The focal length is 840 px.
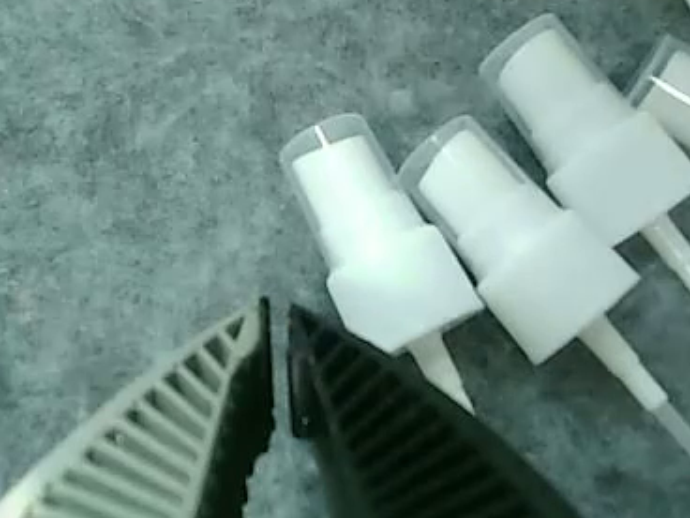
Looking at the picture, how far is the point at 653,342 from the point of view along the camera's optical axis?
0.141m

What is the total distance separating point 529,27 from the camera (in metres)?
0.149

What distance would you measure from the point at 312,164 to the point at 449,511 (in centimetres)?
7.1

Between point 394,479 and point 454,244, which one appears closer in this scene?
point 394,479

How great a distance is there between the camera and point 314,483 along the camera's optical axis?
139 millimetres

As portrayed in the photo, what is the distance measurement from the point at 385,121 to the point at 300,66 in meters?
0.018

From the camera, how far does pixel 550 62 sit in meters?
0.137

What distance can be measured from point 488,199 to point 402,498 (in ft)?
0.181

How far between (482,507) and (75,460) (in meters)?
0.046

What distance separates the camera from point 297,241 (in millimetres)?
146

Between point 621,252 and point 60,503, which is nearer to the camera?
point 60,503

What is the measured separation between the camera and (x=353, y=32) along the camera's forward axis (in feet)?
0.500

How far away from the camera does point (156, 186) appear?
0.486 ft

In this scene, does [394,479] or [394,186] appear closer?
[394,479]

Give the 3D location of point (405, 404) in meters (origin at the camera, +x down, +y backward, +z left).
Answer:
(0.018, -0.105, -0.008)

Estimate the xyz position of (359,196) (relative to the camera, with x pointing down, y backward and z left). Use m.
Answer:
(-0.010, -0.137, -0.002)

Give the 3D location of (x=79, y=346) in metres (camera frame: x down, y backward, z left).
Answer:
(0.015, -0.143, 0.044)

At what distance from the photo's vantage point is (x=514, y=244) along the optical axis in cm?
12.7

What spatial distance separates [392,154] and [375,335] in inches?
1.35

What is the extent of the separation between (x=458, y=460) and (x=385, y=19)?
88mm

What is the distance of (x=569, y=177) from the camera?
0.130m
